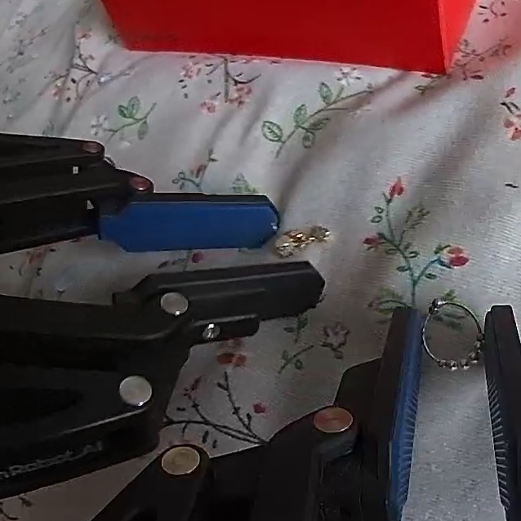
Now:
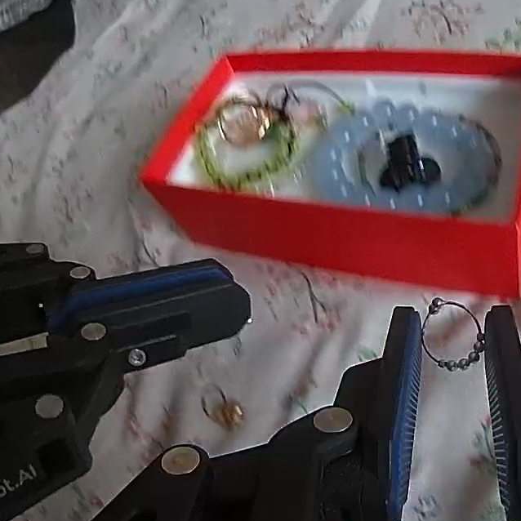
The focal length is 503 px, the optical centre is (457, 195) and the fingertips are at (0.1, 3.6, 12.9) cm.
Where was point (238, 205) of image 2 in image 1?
out of view
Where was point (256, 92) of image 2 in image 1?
out of view
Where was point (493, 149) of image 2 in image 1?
out of view
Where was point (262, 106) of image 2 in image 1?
out of view
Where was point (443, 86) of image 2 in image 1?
out of view
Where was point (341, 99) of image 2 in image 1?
out of view
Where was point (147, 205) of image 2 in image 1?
[91, 21]
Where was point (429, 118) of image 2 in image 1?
out of view
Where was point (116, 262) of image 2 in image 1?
[51, 75]
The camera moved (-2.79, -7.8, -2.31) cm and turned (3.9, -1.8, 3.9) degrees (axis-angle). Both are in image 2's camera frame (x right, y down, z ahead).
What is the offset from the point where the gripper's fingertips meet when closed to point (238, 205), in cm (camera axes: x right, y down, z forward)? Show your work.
In image 1: out of view, so can't triangulate
Estimated depth ~ 20.0 cm
Right of the camera ~ -9.3 cm
Down from the camera ~ 0.4 cm
From the fingertips = (right, down, depth) - fingertips = (-9.3, 0.4, 20.0) - (0.1, 3.6, 12.9) = (-9.4, -3.2, 7.1) cm
If I closed now, would that point be between the fingertips? no
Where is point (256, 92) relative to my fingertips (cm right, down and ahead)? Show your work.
In image 1: out of view, so can't triangulate
Estimated depth ~ 25.7 cm
Right of the camera ~ -11.0 cm
Down from the camera ~ -5.6 cm
From the fingertips = (right, down, depth) - fingertips = (-11.0, -5.6, 25.7) - (0.1, 3.6, 12.9) = (-11.1, -9.2, 12.8) cm
If I closed now, would that point be between the fingertips? no
